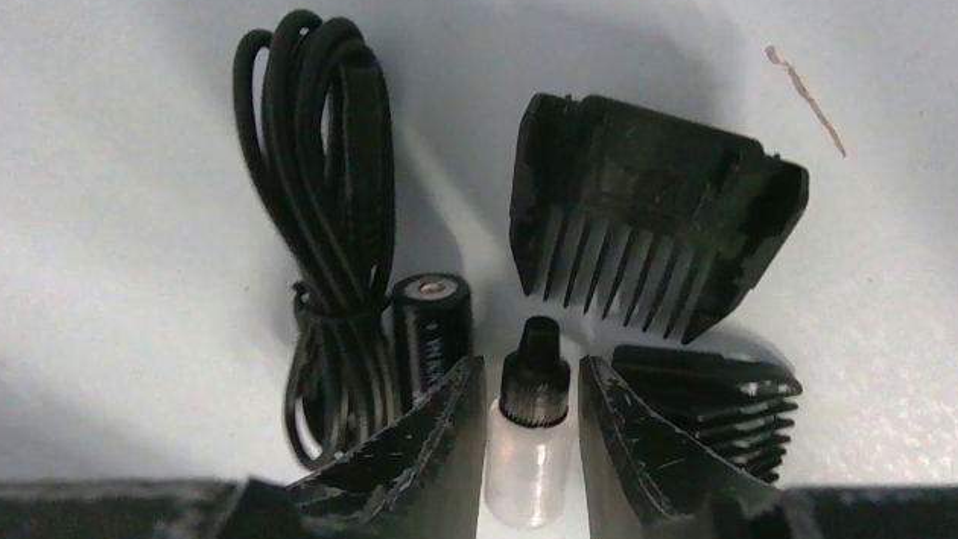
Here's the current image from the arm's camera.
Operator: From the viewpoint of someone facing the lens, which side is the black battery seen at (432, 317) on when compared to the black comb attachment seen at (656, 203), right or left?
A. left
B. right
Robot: B.
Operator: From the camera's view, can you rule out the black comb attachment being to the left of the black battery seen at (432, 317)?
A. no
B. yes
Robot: B.
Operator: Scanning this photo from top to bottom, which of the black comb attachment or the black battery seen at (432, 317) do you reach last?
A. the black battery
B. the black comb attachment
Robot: A.
